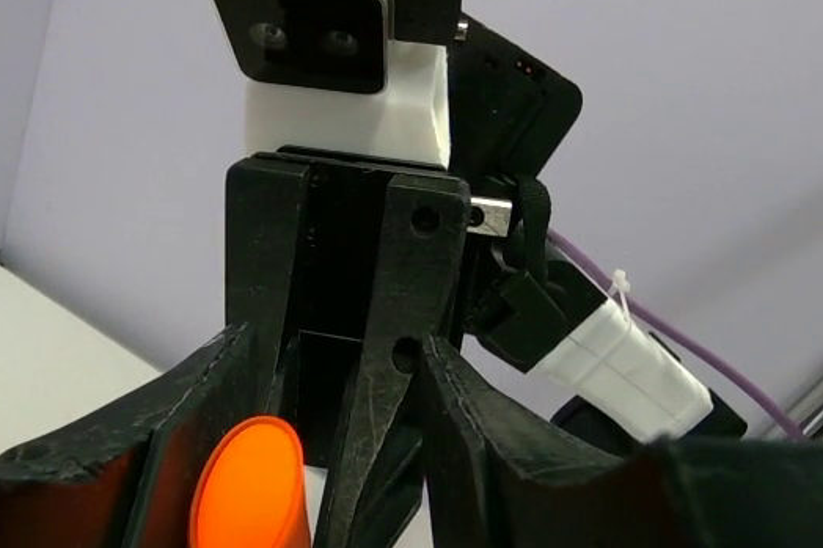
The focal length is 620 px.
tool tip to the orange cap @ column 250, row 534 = 6.8 centimetres
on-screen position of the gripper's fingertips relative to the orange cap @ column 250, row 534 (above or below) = above
